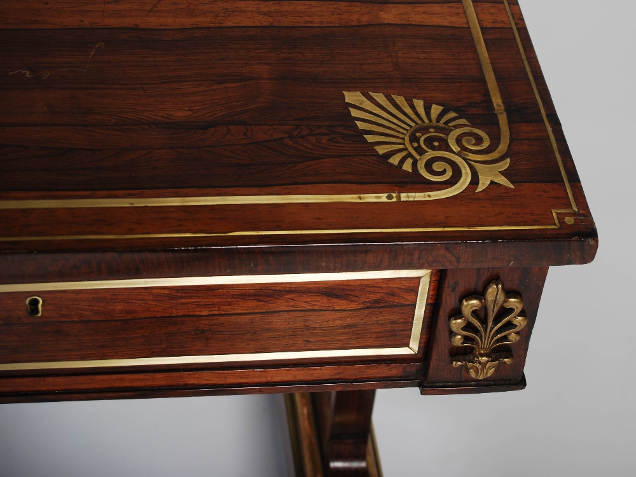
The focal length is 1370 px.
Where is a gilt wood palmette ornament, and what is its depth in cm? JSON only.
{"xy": [487, 329], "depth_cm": 117.3}
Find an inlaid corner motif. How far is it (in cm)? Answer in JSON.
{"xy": [430, 140], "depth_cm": 119.4}
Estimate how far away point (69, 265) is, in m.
1.09
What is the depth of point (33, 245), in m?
1.08
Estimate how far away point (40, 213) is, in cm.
110.8
